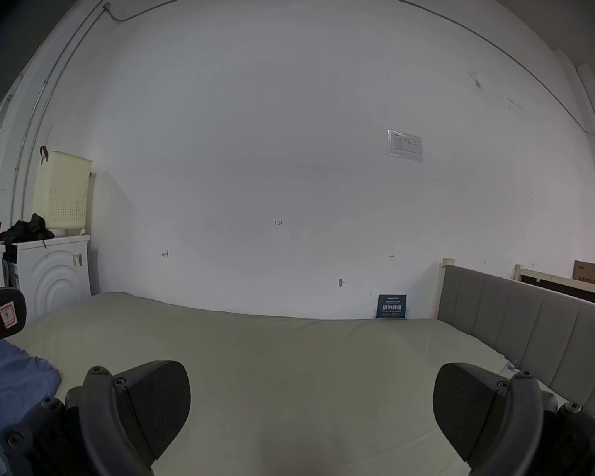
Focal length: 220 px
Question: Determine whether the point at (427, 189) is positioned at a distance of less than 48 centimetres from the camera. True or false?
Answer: False

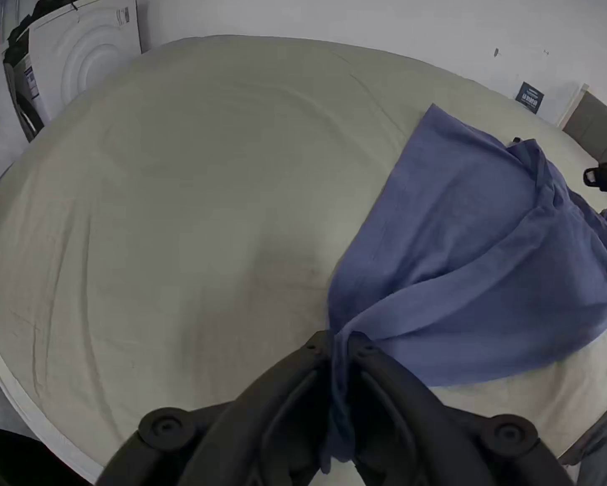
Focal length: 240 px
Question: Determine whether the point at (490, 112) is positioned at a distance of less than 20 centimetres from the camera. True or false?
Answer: False

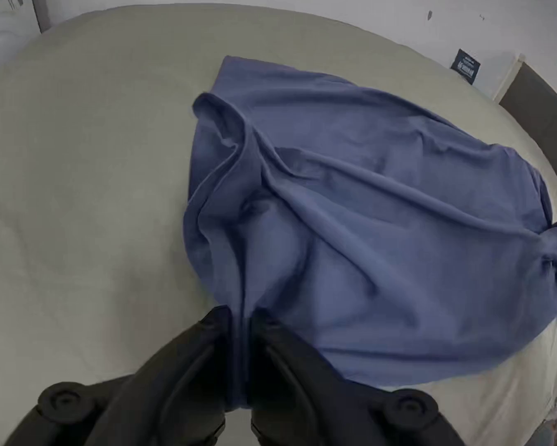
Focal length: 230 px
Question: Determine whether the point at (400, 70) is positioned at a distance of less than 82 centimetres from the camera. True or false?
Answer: True

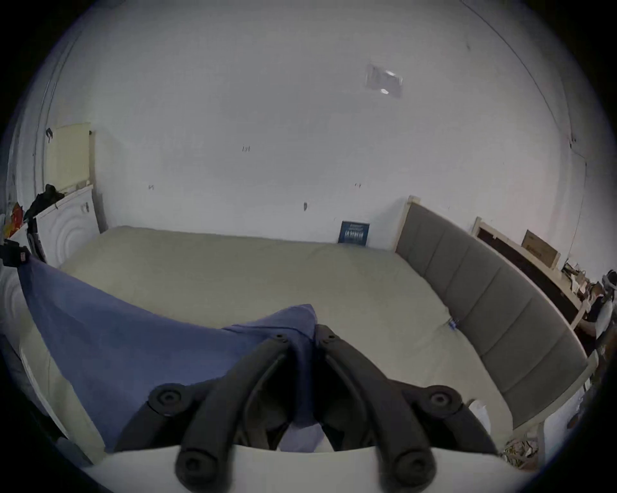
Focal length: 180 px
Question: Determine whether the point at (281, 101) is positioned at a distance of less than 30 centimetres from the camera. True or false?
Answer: False

